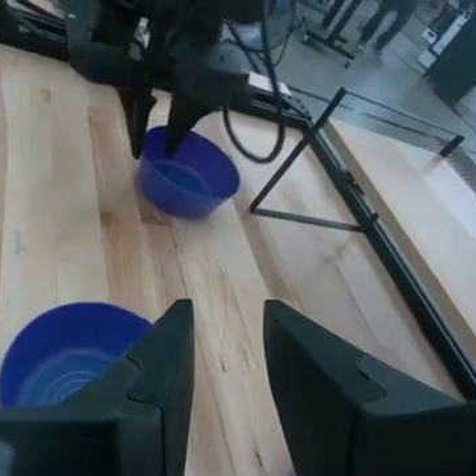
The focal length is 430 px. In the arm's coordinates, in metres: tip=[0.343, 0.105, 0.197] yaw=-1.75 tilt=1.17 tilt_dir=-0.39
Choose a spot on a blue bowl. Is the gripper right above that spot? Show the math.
Blue bowl: pixel (73, 341)
Going straight down, the gripper lands: below the picture
Offset right in the picture ≈ -0.007 m
Offset up in the picture ≈ 0.094 m
Picture right, in the arm's axes = (cos(yaw), sin(yaw)) = (cos(-1.75), sin(-1.75)) = (-0.178, -0.984)
Picture up, in the arm's axes = (-sin(yaw), cos(yaw)) = (0.984, -0.178)
Move = offset right × picture right + offset up × picture up = -0.007 × (-0.178, -0.984) + 0.094 × (0.984, -0.178) = (0.094, -0.010) m
Target = tip + move = (0.343, 0.105) + (0.094, -0.010) = (0.437, 0.095) m
Length of the move = √(0.094² + (-0.010)²) = 0.095 m
Lined up (within 0.02 m)? 0.095 ≥ 0.02, so no
